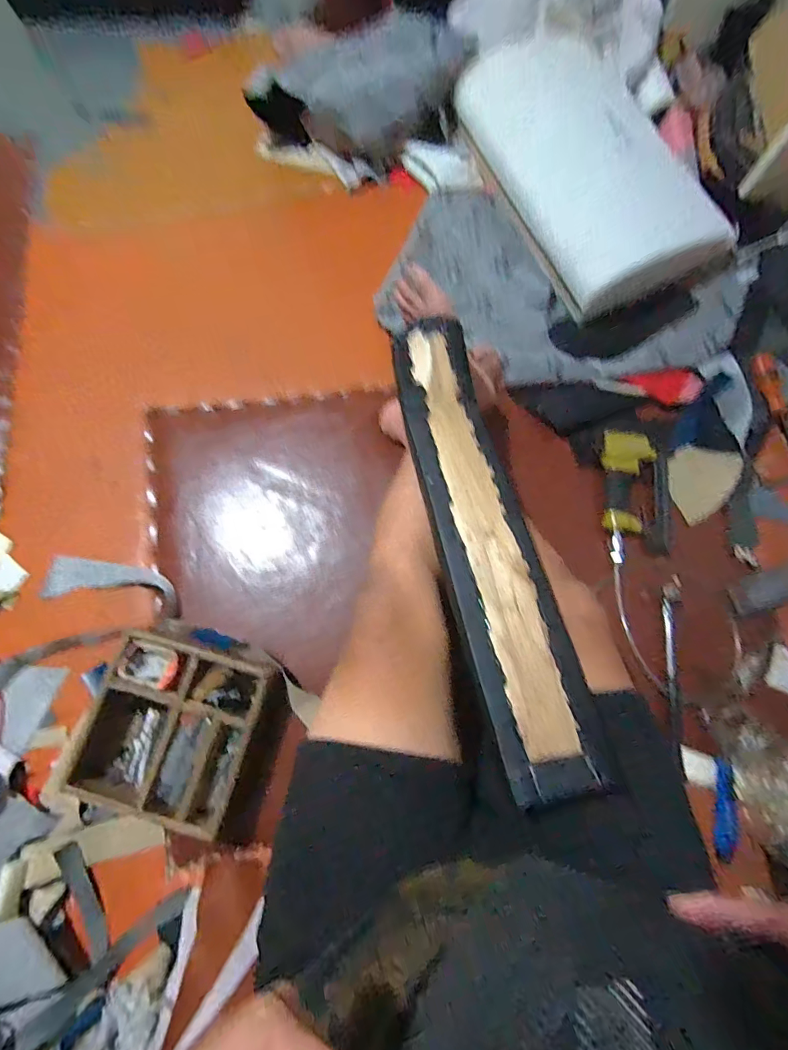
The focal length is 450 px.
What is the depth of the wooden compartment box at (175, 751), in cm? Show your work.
Edge pixels: (90, 707), (274, 763)
Actual size: about 27.6 cm
Apparent size = sqrt((274 - 90)^2 + (763 - 707)^2) = 192 px
Depth = focal length * actual size / apparent size = 450 * 27.6 / 192 = 64.7 cm
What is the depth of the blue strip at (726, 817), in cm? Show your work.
Edge pixels: (727, 760), (726, 863)
Actual size: about 14.8 cm
Apparent size = sqrt((727 - 726)^2 + (863 - 760)^2) = 103 px
Depth = focal length * actual size / apparent size = 450 * 14.8 / 103 = 64.7 cm
